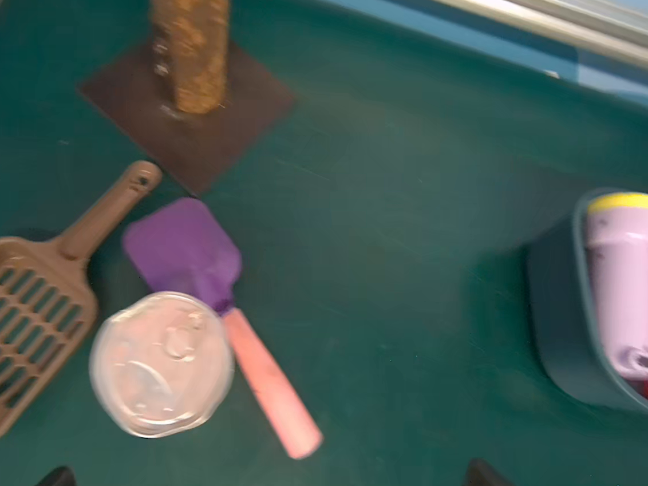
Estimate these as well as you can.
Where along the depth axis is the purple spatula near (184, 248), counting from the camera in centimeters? 27.2
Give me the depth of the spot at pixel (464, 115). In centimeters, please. 42.5
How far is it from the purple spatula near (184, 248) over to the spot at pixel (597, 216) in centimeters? 31.0
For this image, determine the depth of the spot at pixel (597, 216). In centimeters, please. 32.0
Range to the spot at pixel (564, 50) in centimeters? 46.7
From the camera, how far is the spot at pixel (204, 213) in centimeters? 29.4
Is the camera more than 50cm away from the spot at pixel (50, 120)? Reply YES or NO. NO
